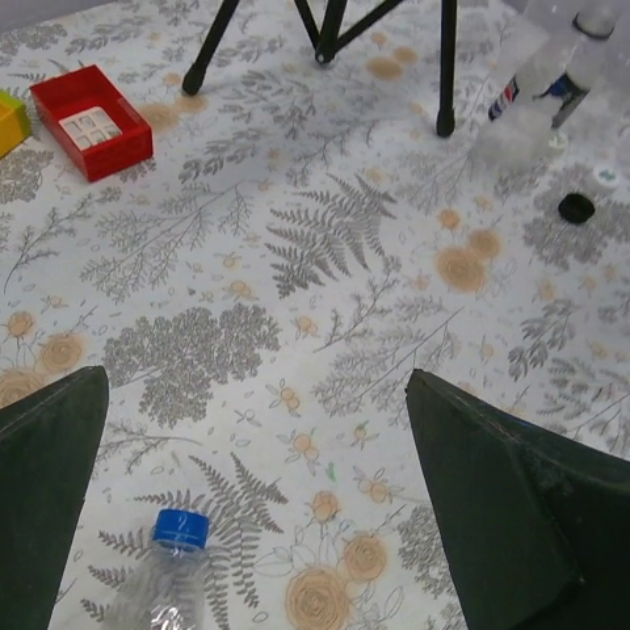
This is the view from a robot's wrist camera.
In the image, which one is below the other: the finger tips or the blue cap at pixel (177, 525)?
the blue cap at pixel (177, 525)
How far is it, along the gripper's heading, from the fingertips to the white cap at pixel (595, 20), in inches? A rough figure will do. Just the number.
13
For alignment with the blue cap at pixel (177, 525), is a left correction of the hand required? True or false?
true
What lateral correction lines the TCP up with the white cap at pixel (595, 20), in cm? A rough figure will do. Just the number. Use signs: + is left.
-25
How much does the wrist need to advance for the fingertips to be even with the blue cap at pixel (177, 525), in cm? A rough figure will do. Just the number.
1
